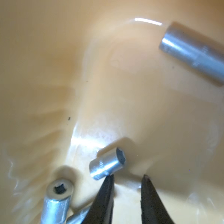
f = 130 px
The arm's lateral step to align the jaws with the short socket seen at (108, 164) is 1.3 cm left.
